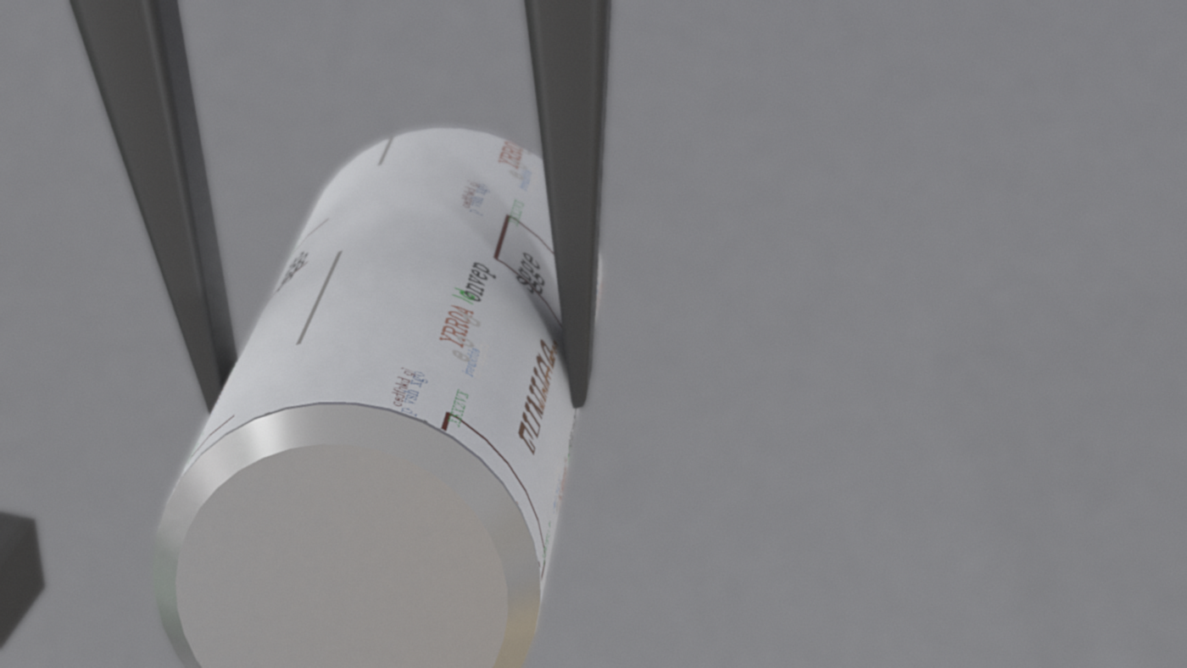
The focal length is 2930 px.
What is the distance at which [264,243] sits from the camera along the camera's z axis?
223.6 centimetres

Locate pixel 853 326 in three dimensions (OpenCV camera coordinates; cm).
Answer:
(19.1, -0.5, 214.9)

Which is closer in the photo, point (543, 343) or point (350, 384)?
point (350, 384)

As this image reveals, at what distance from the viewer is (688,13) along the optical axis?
98.92 inches

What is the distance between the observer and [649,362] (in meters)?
2.12

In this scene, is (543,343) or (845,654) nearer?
(543,343)

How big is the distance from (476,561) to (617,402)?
168.8cm

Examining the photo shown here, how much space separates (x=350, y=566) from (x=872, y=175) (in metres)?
1.94

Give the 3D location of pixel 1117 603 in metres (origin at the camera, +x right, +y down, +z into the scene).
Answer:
(0.341, 0.176, 1.905)

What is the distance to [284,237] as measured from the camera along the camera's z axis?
2242 mm

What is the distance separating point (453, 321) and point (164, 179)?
5.1 cm

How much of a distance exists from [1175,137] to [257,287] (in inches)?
29.40

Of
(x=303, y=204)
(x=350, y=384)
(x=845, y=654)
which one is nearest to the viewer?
(x=350, y=384)

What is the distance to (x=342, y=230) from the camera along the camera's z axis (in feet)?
1.51

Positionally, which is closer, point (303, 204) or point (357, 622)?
point (357, 622)

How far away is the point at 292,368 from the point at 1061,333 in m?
1.78

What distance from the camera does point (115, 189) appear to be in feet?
7.53

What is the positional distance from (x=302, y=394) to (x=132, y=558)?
1.58 m

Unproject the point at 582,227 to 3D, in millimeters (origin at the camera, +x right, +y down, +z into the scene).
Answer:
(-2, -16, 435)

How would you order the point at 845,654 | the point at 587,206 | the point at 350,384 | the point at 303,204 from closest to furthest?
the point at 350,384 < the point at 587,206 < the point at 845,654 < the point at 303,204

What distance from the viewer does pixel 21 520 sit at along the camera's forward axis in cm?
81.5

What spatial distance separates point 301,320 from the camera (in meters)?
0.42

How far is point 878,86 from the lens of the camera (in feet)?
7.93
